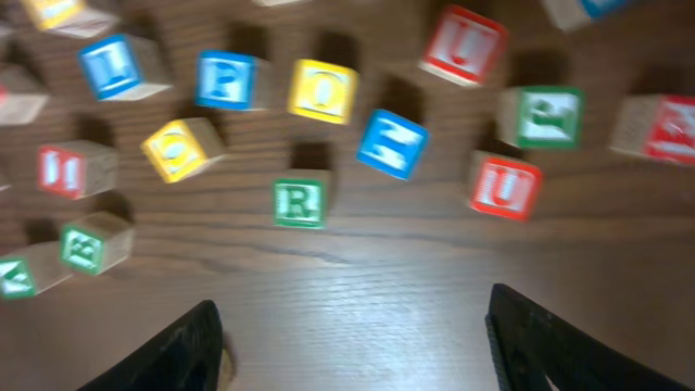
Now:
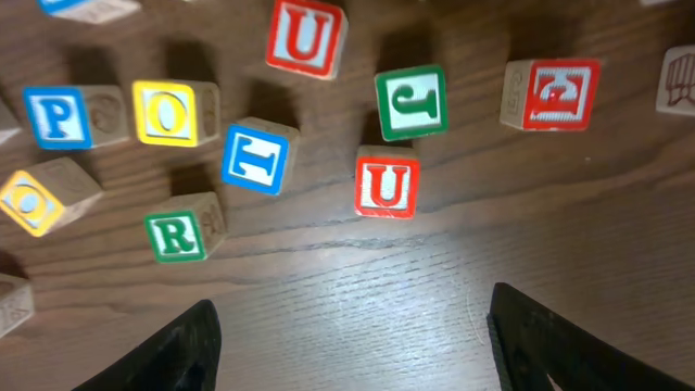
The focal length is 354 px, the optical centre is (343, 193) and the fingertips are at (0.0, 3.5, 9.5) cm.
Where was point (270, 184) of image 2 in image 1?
[404, 168]
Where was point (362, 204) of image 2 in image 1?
[479, 200]
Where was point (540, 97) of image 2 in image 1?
[663, 128]
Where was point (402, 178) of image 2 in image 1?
[522, 183]
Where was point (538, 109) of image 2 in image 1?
[660, 139]
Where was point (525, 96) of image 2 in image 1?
[647, 126]
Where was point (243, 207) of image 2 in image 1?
[355, 190]
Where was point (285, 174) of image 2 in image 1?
[417, 162]
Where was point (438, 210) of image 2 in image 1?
[537, 221]
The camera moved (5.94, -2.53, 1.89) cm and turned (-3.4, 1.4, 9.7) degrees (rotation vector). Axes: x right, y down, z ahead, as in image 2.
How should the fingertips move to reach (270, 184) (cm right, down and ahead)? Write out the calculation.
Match in image 1: (404, 168)
Lens distortion: small
With the camera's turn undone = (404, 168) rotated by (3.4, -1.4, -9.7) degrees = (389, 138)
Parallax in x = 389 − 270 = 119 px
Pixels from centre = 389 − 343 = 46 px
Depth = (focal length × move right − pixels from centre × move ahead) / parallax = (354 × 5.94 − 46 × 1.89) / 119 = (2102.76 − 86.94) / 119 = 2015.82 / 119 = 16.9 cm
Right of the camera = (x − centre x) × depth / focal length = (270 − 343) × 16.9 / 354 = -3.5 cm
Down from the camera = (y − centre y) × depth / focal length = (184 − 193) × 16.9 / 354 = -0.4 cm
Offset = (right, down, depth) − fingertips = (-3.5, -0.4, 16.9) − (0.0, 3.5, 9.5) = (-3.5, -3.9, 7.4) cm
Between the fingers? no
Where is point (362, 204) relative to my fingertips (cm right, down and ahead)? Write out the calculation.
Match in image 1: (479, 200)
Lens distortion: small
With the camera's turn undone = (479, 200) rotated by (3.4, -1.4, -9.7) degrees = (467, 157)
Parallax in x = 467 − 362 = 105 px
Pixels from centre = 467 − 343 = 124 px
Depth = (focal length × move right − pixels from centre × move ahead) / parallax = (354 × 5.94 − 124 × 1.89) / 105 = (2102.76 − 234.36) / 105 = 1868.4 / 105 = 17.8 cm
Right of the camera = (x − centre x) × depth / focal length = (362 − 343) × 17.8 / 354 = 1.0 cm
Down from the camera = (y − centre y) × depth / focal length = (204 − 193) × 17.8 / 354 = 0.6 cm
Offset = (right, down, depth) − fingertips = (1.0, 0.6, 17.8) − (0.0, 3.5, 9.5) = (1.0, -2.9, 8.3) cm
Between the fingers? no
